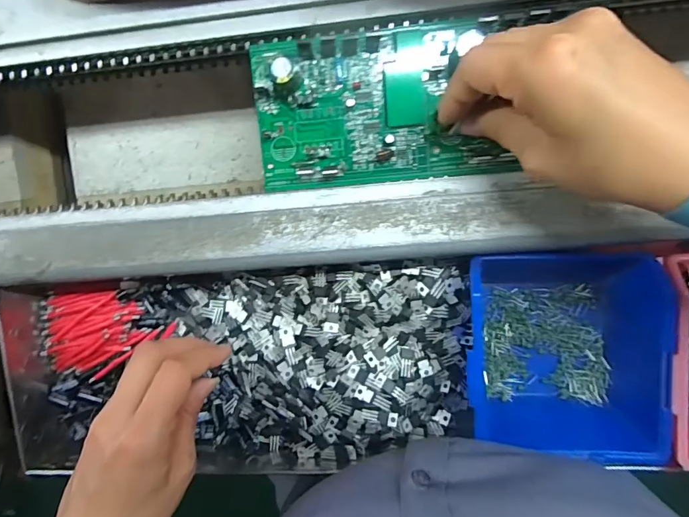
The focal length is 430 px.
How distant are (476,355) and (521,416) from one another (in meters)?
0.115

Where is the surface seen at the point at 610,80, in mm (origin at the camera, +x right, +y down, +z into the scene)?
(106, -71, 169)

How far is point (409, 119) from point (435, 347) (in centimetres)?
16.8

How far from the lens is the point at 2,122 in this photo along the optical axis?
40.1 cm

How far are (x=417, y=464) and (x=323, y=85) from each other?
23.9 cm

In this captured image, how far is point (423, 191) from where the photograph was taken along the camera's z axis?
0.908ft

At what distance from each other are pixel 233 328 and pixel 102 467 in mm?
125

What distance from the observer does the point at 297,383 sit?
1.084 feet

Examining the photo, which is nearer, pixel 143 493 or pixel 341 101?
pixel 143 493

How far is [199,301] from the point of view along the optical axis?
0.353m

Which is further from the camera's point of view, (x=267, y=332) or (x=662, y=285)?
(x=267, y=332)

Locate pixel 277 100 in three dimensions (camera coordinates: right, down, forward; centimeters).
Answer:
(-4.4, -10.5, 27.9)

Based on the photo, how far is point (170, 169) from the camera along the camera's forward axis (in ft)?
1.298

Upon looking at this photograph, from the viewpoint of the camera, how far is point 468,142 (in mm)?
275

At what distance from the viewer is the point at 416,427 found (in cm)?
33.8

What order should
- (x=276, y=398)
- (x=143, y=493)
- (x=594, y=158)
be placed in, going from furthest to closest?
1. (x=276, y=398)
2. (x=143, y=493)
3. (x=594, y=158)

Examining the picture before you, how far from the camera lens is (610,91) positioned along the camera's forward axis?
168 millimetres

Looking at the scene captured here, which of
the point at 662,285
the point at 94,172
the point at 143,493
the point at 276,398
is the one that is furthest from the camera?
the point at 94,172

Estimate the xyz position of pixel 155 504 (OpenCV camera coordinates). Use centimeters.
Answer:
(-10.6, 13.7, 24.7)

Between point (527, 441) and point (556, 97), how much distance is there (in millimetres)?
288

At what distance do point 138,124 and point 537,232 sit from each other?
353 millimetres

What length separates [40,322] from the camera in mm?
355
